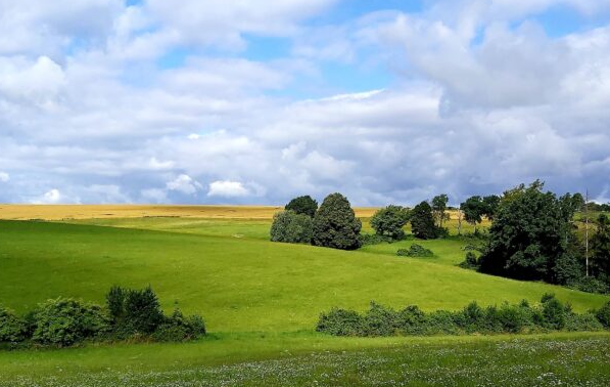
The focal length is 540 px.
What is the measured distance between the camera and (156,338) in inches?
1784

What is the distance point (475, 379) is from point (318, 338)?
32.4 m

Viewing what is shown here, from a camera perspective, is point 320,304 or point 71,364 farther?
point 320,304

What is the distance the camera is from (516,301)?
74425mm

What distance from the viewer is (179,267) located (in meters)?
79.5

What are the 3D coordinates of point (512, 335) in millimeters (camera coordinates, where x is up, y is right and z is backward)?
(-12924, 18880, -50202)

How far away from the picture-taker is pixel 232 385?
19.6 meters

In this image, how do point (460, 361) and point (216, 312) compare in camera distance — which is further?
point (216, 312)

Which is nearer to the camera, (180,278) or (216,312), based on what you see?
(216,312)

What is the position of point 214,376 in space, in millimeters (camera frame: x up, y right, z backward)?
(-8021, -3997, -23871)

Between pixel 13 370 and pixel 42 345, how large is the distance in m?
8.97

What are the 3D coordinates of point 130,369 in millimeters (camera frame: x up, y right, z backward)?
(-10461, -10416, -32275)

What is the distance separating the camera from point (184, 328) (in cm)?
4626

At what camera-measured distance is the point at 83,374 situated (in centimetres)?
3010

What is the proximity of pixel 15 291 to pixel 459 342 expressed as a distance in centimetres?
4891

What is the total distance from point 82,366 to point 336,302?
120ft

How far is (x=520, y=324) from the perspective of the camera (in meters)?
54.4

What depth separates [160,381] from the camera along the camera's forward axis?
2341cm

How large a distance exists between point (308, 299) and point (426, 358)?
44.3 metres

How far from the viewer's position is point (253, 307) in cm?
6253

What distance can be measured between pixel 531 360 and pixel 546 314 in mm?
40552

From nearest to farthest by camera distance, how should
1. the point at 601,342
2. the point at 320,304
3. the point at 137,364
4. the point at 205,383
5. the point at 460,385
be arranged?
the point at 460,385 < the point at 205,383 < the point at 601,342 < the point at 137,364 < the point at 320,304

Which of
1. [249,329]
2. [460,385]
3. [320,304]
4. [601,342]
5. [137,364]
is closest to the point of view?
[460,385]
